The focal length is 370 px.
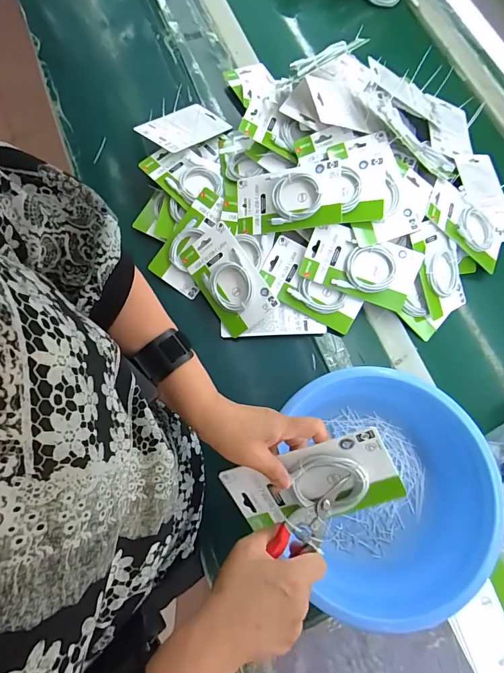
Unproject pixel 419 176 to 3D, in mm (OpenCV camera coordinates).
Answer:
(291, -278, 646)

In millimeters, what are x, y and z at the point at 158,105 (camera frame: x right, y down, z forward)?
(-205, -502, 809)

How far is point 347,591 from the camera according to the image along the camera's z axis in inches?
18.81

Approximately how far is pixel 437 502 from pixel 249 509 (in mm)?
309

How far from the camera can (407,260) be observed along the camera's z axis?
0.618 meters

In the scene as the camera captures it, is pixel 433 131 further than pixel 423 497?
Yes

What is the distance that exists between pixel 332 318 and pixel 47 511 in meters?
0.541

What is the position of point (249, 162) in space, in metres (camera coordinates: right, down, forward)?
(-0.005, -0.331, 0.709)

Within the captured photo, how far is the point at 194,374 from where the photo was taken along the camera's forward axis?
0.367 meters

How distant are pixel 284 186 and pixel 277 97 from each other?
0.224m

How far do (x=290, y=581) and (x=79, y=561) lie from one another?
0.214 metres

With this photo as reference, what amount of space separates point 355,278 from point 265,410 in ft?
1.090

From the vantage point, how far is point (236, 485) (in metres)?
0.426

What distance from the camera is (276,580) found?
332 mm

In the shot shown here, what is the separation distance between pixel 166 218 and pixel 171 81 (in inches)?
14.67

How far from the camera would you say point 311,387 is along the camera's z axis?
53.1 cm

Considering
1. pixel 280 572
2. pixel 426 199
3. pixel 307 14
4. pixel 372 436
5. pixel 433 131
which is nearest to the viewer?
pixel 280 572

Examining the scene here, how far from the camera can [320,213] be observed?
0.603 meters

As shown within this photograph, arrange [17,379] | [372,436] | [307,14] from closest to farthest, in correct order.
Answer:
[17,379] < [372,436] < [307,14]

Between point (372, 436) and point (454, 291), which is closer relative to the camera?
point (372, 436)

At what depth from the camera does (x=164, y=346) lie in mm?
356

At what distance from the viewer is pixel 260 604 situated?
31.9 centimetres

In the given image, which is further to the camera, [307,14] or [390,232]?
[307,14]
